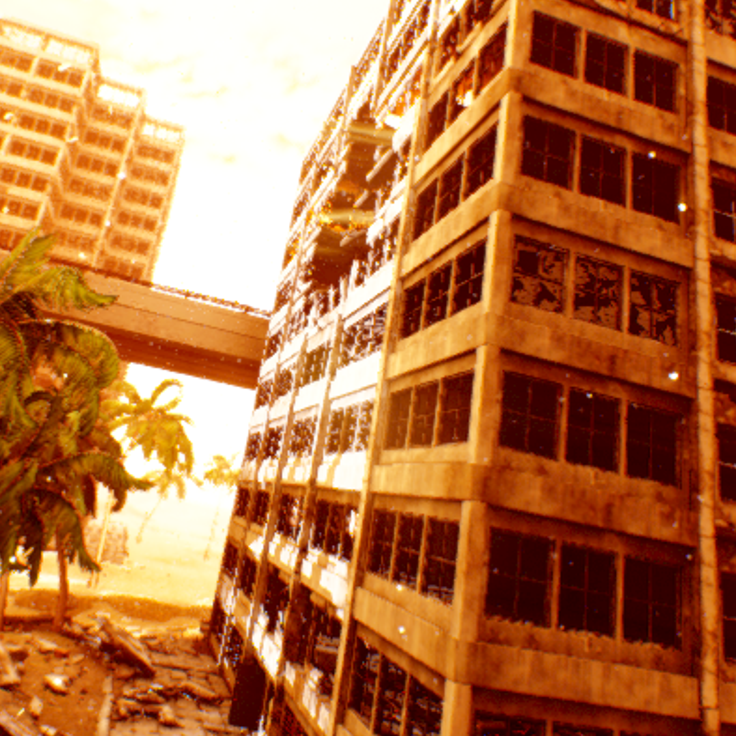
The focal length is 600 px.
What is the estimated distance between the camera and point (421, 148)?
18502 millimetres

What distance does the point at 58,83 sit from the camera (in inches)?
2103

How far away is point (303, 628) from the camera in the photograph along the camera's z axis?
1984 cm

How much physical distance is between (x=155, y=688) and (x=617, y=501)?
61.7ft

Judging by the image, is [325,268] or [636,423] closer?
[636,423]

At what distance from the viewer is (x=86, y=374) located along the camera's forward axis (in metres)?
12.4

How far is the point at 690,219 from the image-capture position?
1496 centimetres

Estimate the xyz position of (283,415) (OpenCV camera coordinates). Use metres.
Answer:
(-4.08, 2.12, 27.50)

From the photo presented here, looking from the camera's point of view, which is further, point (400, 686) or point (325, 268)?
point (325, 268)

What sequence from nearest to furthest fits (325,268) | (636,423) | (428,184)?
(428,184), (636,423), (325,268)

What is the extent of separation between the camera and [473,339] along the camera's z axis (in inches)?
502

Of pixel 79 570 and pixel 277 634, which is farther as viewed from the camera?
pixel 79 570

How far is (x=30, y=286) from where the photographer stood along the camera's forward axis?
10423 millimetres

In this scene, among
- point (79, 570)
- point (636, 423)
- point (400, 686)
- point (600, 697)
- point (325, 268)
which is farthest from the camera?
point (79, 570)

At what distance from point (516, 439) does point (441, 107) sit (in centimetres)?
1240

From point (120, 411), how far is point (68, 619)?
45.2 ft

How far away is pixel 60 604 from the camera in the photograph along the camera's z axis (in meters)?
28.0

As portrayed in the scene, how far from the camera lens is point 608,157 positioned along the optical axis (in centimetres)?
1624

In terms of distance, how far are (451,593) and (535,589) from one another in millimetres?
4843

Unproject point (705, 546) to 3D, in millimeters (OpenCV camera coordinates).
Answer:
(6462, 3422, 13295)

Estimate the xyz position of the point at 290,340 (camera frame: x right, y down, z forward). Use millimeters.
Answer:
(-4197, -1478, 30804)

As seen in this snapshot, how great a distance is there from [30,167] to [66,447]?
36334 mm

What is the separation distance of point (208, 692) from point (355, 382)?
14514 mm
